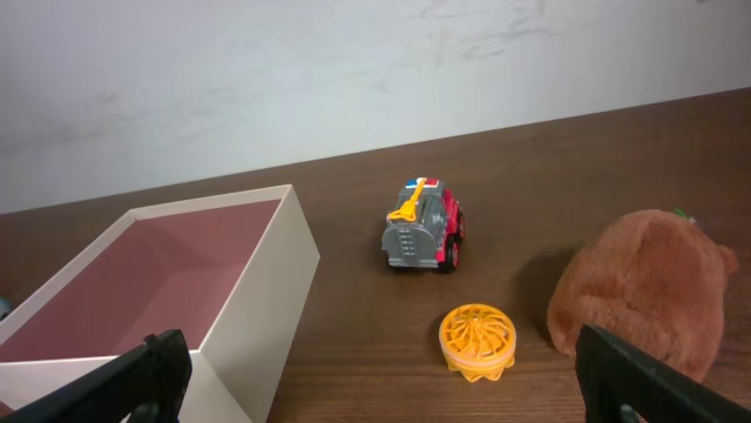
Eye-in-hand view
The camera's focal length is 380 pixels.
How far are the pincers' tips from the toy car at pixel x=424, y=234, in cm? Answer in a sentence.
Distance is 22.3cm.

How far are the pincers' tips from the yellow toy at pixel x=478, y=333, in cm? Answer in a sentence.
Distance is 19.0cm.

